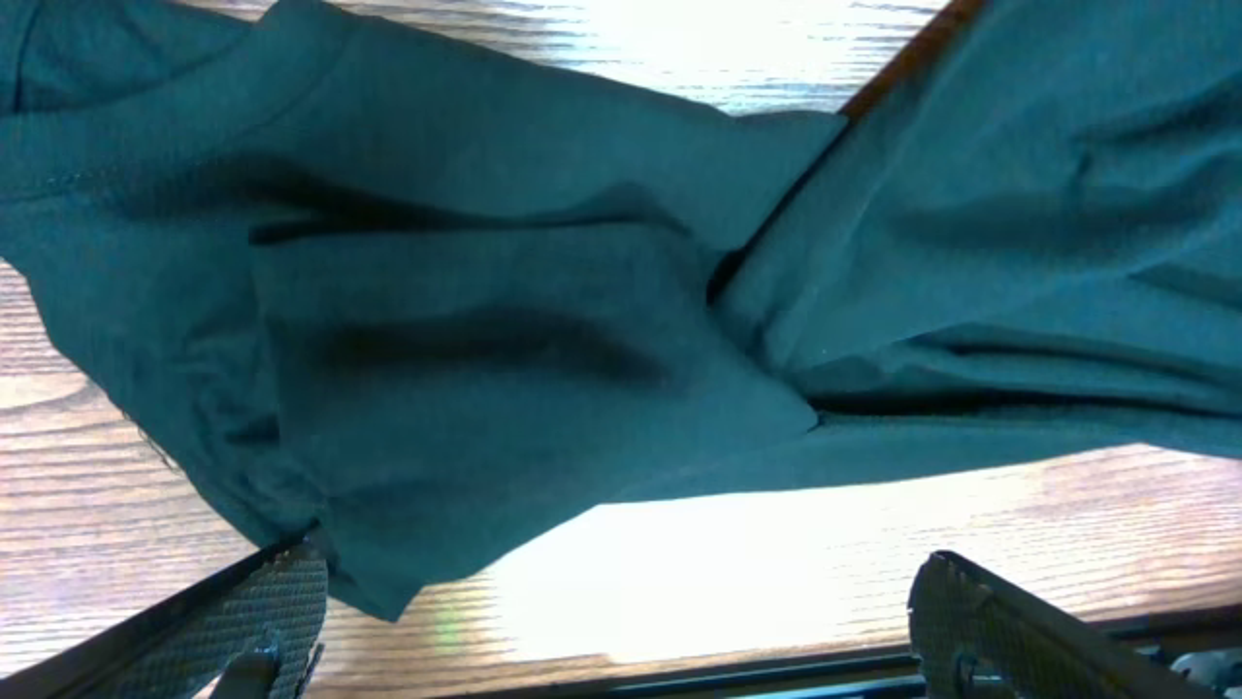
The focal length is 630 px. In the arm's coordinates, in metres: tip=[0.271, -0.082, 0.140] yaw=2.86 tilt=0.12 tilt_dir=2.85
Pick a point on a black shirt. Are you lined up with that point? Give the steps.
Black shirt: pixel (585, 350)
Where the gripper would land: (576, 279)
Offset right in the image ≈ 0.002 m
Offset up in the image ≈ -0.022 m
Image right, in the arm's axes = (cos(yaw), sin(yaw)) = (cos(2.86), sin(2.86)) = (-0.961, 0.278)
Image up, in the arm's axes = (-sin(yaw), cos(yaw)) = (-0.278, -0.961)
Move = offset right * image right + offset up * image up = 0.002 * (-0.961, 0.278) + (-0.022) * (-0.278, -0.961) = (0.004, 0.022) m
New position = tip + move = (0.271, -0.082) + (0.004, 0.022) = (0.275, -0.060) m
Length of the move = sqrt(0.004^2 + 0.022^2) = 0.022 m
Lined up (within 0.02 m)? 0.022 >= 0.02, so no
